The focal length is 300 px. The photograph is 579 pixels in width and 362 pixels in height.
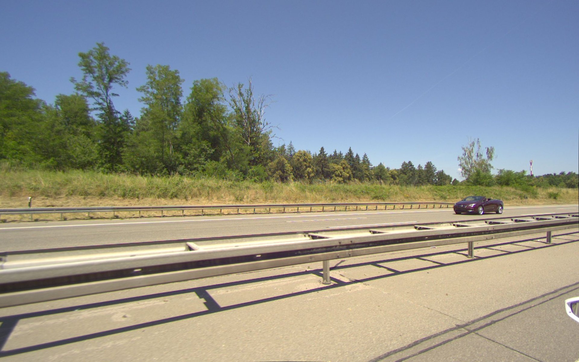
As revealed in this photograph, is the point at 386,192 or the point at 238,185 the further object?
the point at 386,192

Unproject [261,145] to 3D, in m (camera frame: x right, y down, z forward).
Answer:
(-5.68, -6.83, 55.75)

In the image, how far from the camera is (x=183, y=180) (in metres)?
24.4

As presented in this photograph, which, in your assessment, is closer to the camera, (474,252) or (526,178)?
(474,252)

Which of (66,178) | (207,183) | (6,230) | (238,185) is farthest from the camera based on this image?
(238,185)

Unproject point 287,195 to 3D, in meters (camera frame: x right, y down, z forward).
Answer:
(-0.41, 1.13, 28.17)

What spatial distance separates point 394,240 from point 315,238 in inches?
52.5

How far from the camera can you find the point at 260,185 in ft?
92.6

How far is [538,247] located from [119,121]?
1502 inches

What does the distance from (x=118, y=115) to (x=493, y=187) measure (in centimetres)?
5642

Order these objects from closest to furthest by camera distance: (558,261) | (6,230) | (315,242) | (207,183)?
(315,242) → (558,261) → (6,230) → (207,183)

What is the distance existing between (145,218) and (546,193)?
70417 millimetres

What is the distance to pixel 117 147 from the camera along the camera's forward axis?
106 feet

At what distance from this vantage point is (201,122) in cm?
4025

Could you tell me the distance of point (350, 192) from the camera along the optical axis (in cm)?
3279

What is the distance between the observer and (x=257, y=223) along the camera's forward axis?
14.1 metres

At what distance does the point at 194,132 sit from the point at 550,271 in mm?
38809

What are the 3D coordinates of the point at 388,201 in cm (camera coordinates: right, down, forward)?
(1014, 181, 3103)

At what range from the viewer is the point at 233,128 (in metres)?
41.4

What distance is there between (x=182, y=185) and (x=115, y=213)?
5933 mm

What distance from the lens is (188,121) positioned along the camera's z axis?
46.0 metres

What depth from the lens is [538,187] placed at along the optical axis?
6091 centimetres

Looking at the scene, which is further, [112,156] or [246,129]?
[246,129]
